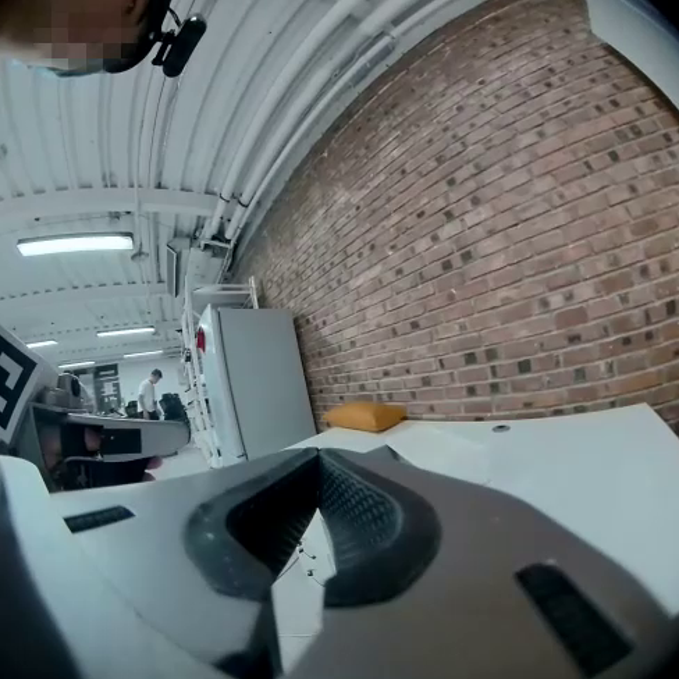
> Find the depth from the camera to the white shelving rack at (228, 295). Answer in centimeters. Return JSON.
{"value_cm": 185.5}
